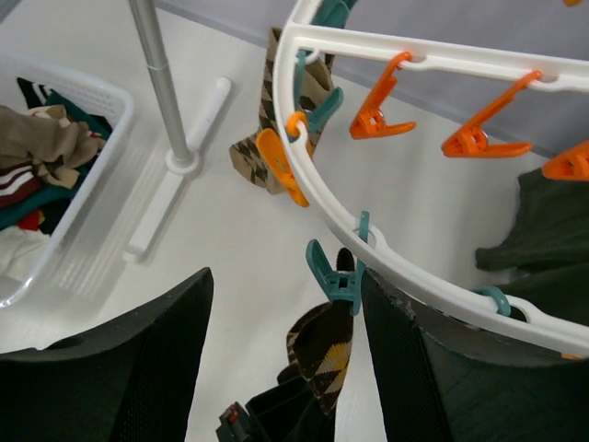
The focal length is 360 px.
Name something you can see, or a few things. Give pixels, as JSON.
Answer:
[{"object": "teal clip", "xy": [336, 276]}]

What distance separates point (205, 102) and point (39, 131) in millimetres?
263

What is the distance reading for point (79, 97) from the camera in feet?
1.846

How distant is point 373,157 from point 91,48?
57.4 centimetres

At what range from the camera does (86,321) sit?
524 mm

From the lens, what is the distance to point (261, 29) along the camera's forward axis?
726mm

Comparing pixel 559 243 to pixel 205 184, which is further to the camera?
pixel 205 184

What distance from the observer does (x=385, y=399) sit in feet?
0.365

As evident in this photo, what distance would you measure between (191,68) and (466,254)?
618 mm

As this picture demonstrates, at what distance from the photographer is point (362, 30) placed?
0.649 metres

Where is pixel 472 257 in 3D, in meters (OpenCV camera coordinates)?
(0.316, 0.059, 0.636)

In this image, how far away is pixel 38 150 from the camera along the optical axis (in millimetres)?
505

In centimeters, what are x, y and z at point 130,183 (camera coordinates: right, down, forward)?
(-27.5, -6.8, 60.2)

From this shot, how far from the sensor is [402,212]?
64.8 centimetres

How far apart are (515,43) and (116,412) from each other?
2.358 feet

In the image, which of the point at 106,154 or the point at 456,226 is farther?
the point at 456,226

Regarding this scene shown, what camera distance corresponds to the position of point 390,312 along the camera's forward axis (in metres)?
0.105

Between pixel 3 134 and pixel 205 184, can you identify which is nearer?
pixel 3 134
